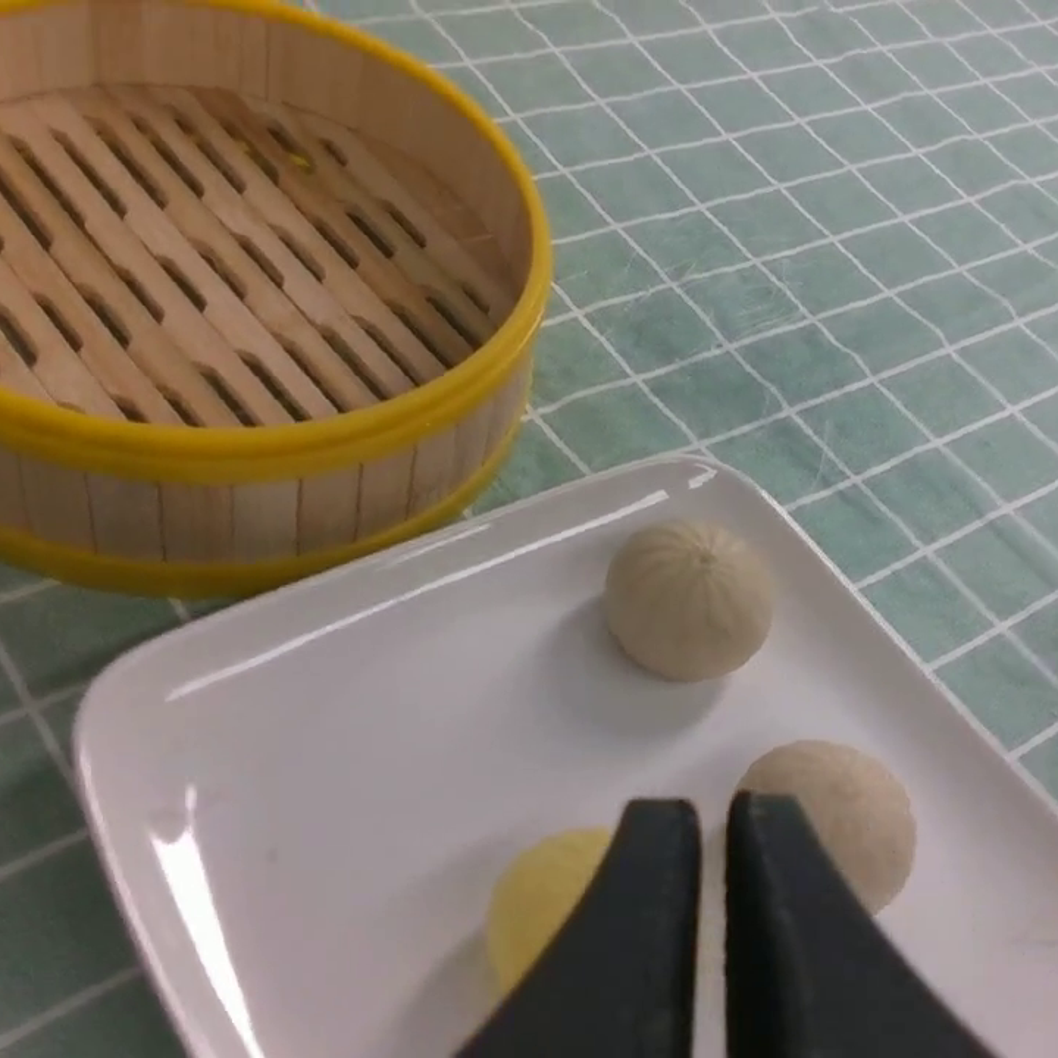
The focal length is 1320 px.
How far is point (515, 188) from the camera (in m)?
0.460
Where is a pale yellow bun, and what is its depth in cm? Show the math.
Position in the image: (532, 902)
Endpoints: (488, 963), (583, 829)
Size in pixels = sqrt((583 - 488)^2 + (963 - 829)^2) = 164 px
Real size ≈ 4.0 cm
Distance = focal length * real size / size in pixels = 1320 * 4.0 / 164 = 32.2 cm
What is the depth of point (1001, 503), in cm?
51.7
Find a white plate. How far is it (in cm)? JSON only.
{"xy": [334, 733], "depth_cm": 37.2}
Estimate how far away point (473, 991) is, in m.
0.337
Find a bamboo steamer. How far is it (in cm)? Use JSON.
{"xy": [157, 498], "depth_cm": 35.9}
